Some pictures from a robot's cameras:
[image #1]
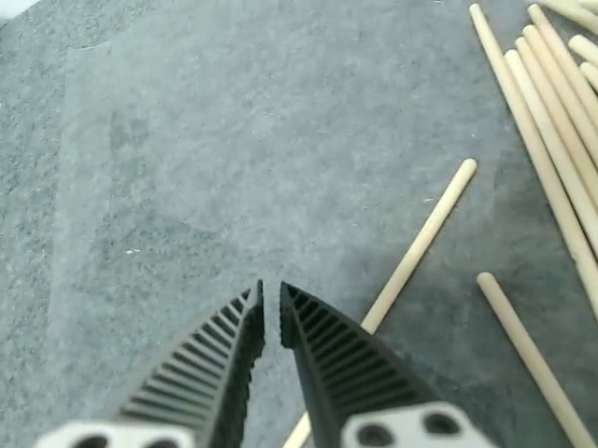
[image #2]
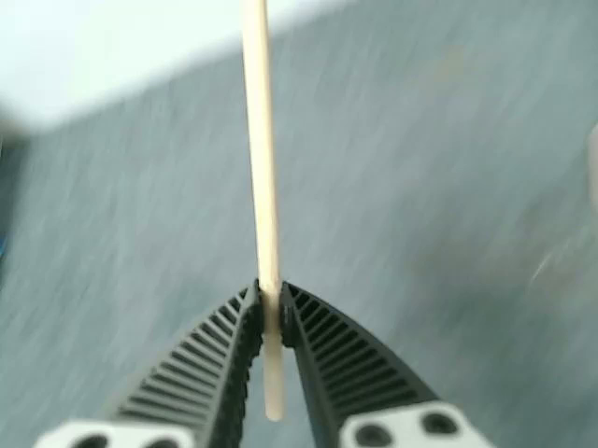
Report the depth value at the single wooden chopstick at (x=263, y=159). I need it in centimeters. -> 11.7
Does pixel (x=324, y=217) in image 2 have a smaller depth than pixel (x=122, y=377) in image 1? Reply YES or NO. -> NO
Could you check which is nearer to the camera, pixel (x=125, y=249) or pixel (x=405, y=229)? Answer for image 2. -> pixel (x=405, y=229)
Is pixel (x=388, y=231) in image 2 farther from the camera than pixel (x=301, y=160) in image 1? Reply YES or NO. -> YES
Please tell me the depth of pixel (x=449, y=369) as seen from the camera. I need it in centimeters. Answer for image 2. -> 26.0
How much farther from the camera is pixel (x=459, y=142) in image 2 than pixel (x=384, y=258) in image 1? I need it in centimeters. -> 13.7
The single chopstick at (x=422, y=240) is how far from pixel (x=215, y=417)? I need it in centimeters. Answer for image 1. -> 11.6
